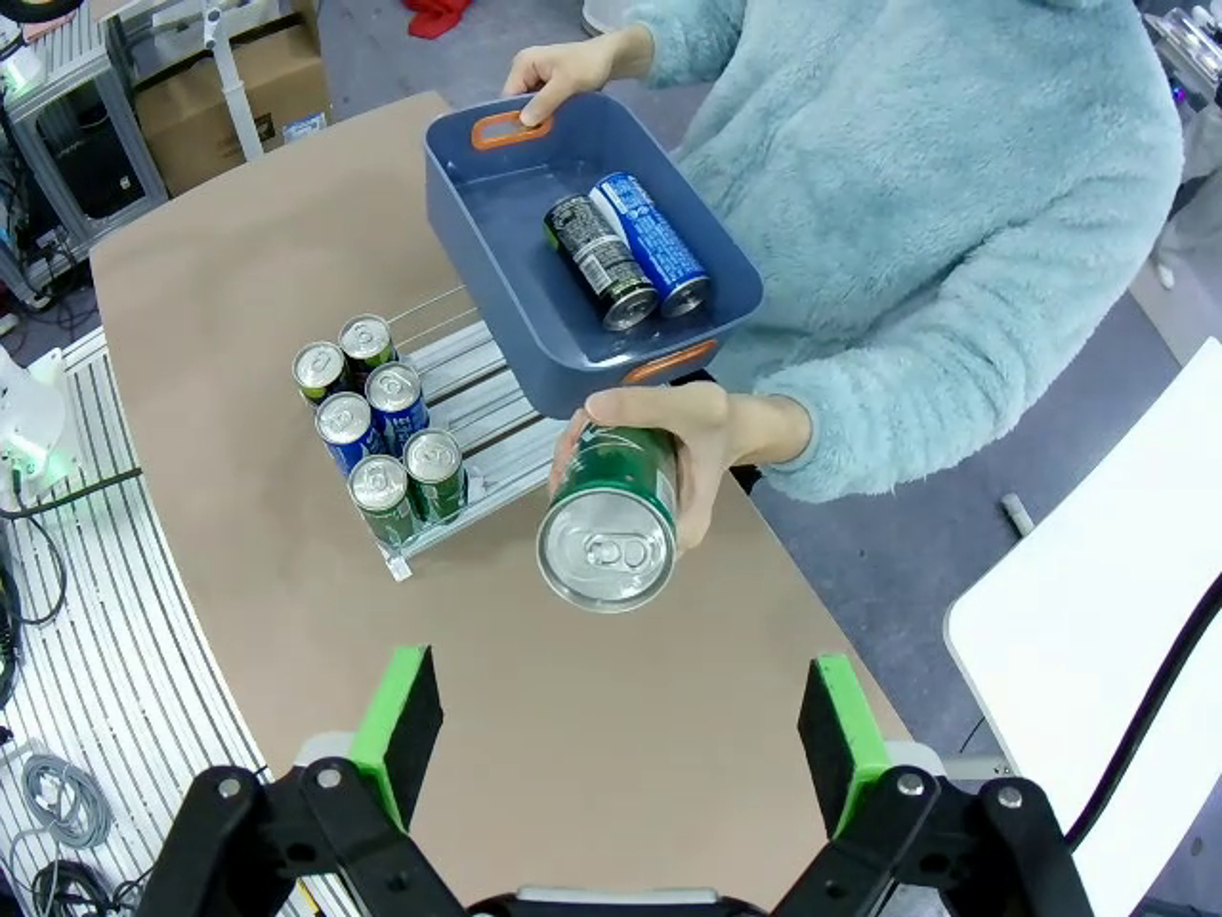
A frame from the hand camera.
Determine the physical width of the green aluminium drink can at x=434, y=453.
Options: 0.014 metres | 0.007 metres | 0.049 metres | 0.026 metres
Answer: 0.049 metres
what is distance between the dark blue bin at x=499, y=172 and the Pepsi can at x=669, y=262
Options: 0.805 metres | 0.313 metres | 0.195 metres | 0.502 metres
Answer: 0.195 metres
